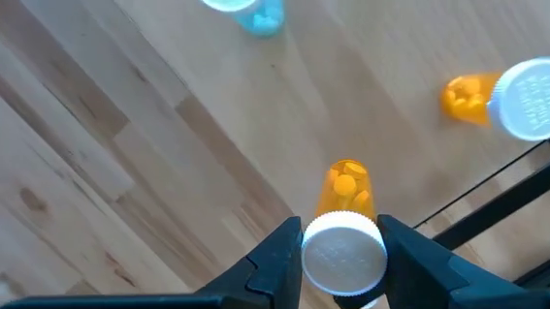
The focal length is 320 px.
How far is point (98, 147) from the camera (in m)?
0.327
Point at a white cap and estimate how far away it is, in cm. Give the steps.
Pixel: (343, 251)
Edges: (344, 211), (344, 295)
Size in pixels = 295 - 211 = 84 px
Actual size ~ 2.5 cm
Distance from the camera = focal length * actual size / size in pixels = 320 * 2.5 / 84 = 9.5 cm
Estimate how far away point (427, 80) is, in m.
0.161
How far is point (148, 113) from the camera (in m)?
0.317
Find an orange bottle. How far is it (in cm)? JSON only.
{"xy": [346, 195], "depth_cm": 12.7}
